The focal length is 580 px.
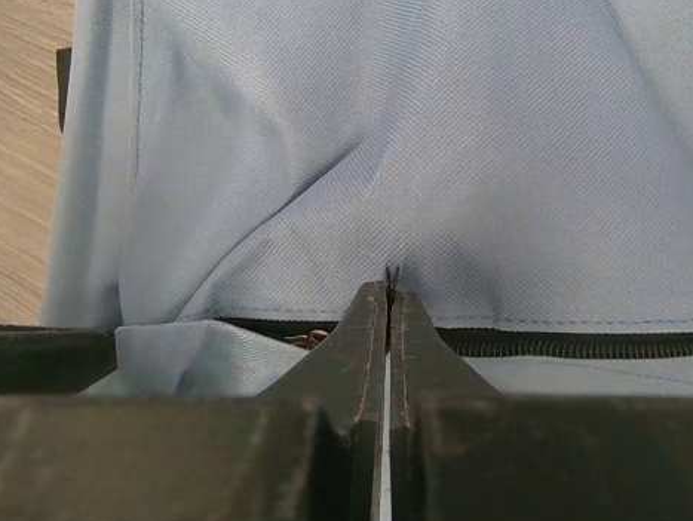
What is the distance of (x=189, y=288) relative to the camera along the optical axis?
19.7 cm

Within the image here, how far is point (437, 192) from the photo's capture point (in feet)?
0.52

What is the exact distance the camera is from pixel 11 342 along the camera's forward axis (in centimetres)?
17.9

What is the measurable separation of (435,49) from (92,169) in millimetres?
133

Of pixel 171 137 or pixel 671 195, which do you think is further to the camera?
pixel 171 137

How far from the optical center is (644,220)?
6.10 inches

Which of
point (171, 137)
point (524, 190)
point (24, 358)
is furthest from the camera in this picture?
point (171, 137)

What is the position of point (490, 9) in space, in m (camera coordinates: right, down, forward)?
(0.043, -0.074, 0.165)

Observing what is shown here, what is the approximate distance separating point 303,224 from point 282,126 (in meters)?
0.03

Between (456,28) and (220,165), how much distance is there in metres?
0.09

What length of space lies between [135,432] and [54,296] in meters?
0.20

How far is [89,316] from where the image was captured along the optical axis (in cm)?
21.7

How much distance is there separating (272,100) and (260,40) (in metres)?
0.02

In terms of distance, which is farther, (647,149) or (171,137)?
(171,137)

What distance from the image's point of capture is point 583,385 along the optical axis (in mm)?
167

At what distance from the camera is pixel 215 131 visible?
200 millimetres

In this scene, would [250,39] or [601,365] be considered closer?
[601,365]

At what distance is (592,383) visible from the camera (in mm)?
166

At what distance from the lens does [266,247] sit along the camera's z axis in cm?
17.9

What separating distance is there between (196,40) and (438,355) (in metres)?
0.15

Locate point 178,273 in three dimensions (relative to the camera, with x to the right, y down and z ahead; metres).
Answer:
(-0.055, 0.004, 0.200)

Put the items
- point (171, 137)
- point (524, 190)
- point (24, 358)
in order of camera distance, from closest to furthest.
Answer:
point (524, 190), point (24, 358), point (171, 137)

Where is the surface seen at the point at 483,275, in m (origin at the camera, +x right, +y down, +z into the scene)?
(0.038, 0.004, 0.158)
